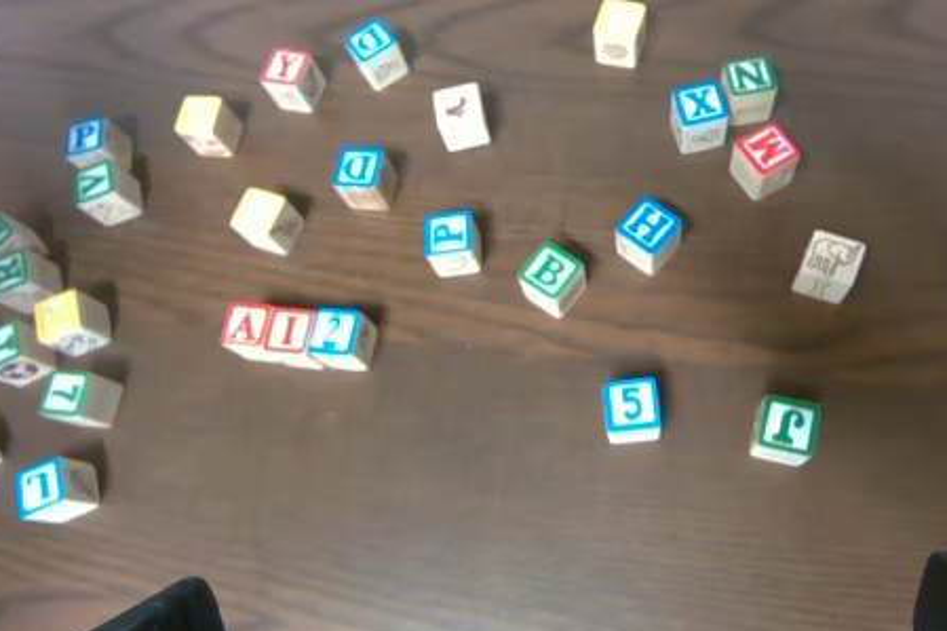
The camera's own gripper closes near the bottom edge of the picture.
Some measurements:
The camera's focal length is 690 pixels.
I need to know whether the cube @ (551, 275) is less than 200 millimetres from the hand's fingertips.
Options: No | Yes
Answer: No
